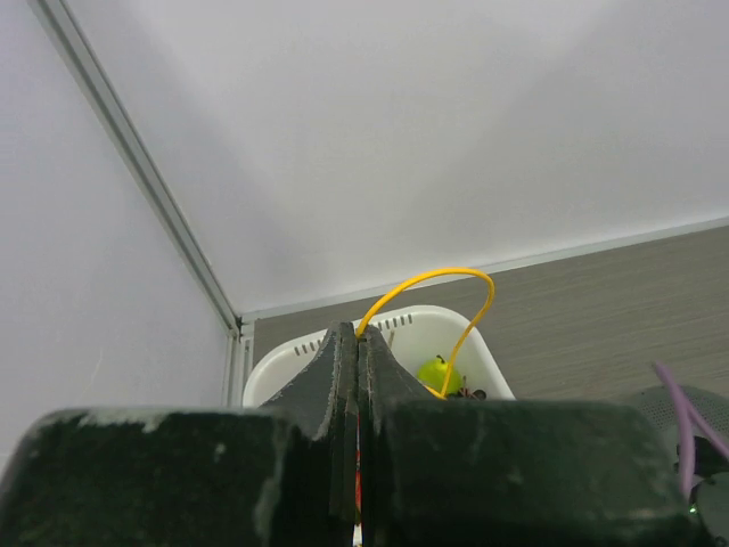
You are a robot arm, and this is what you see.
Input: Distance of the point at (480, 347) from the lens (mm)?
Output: Roughly 625 mm.
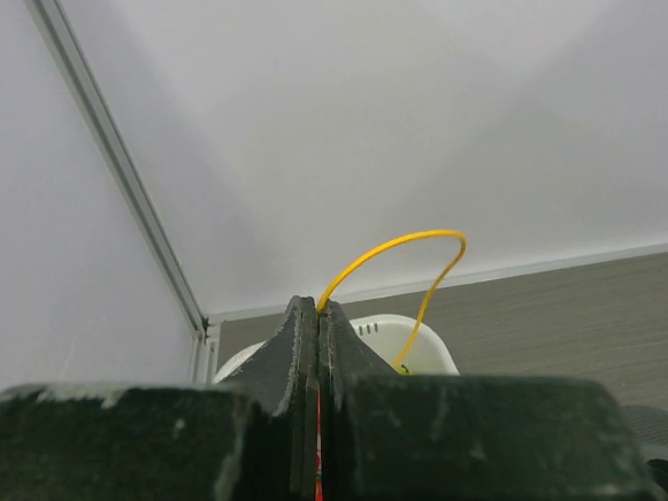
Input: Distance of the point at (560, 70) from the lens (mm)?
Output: Roughly 691 mm.
